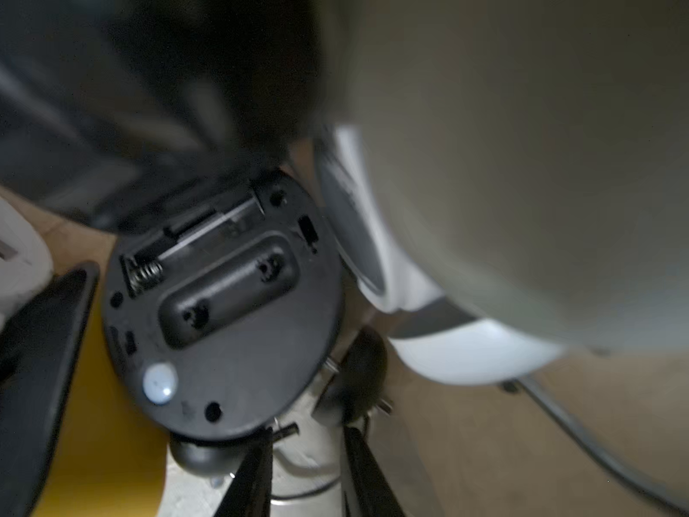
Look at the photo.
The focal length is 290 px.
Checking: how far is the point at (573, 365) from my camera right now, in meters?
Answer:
0.115m.
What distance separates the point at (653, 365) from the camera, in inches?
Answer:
Depth: 4.4in.
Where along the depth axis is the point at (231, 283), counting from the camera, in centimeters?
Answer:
I'd say 9.2cm.
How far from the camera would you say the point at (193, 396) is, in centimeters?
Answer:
I'd estimate 8.4cm.
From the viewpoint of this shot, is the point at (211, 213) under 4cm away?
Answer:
No
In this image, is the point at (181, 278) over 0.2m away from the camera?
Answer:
No
